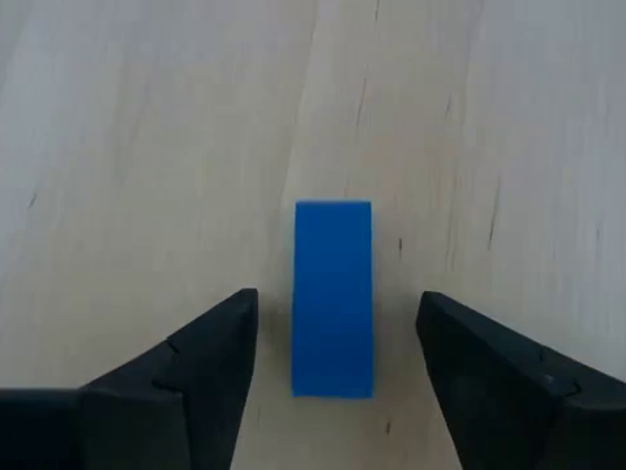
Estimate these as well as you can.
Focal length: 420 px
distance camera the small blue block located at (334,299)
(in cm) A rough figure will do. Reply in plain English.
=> The estimated depth of the small blue block located at (334,299) from the camera is 10cm.
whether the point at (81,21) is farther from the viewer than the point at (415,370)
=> Yes.
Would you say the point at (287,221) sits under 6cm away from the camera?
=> No.
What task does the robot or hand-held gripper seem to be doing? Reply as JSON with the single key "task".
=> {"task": "lining up to grasp a blue block"}
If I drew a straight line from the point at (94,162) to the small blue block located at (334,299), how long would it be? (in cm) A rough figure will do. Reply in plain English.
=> The estimated distance from the small blue block located at (334,299) to the point at (94,162) is 8cm.
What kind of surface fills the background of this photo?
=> It is a pale wooden surface with small dark grain marks.
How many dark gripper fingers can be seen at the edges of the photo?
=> There are two dark gripper fingers.
